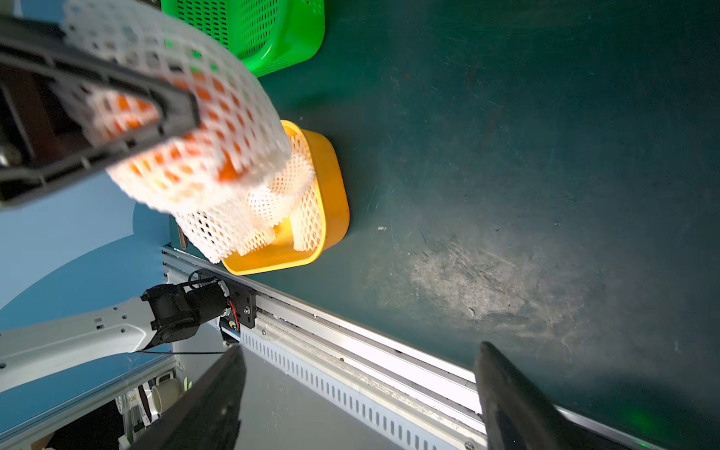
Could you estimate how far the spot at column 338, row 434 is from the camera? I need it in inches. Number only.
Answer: 17.3
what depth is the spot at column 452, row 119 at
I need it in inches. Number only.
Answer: 10.9
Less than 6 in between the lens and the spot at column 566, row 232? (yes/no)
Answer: no
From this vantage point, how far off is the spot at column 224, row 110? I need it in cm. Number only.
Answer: 15.4
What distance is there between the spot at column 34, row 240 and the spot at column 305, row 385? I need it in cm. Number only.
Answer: 62.9
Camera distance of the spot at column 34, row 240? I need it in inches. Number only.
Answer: 22.2
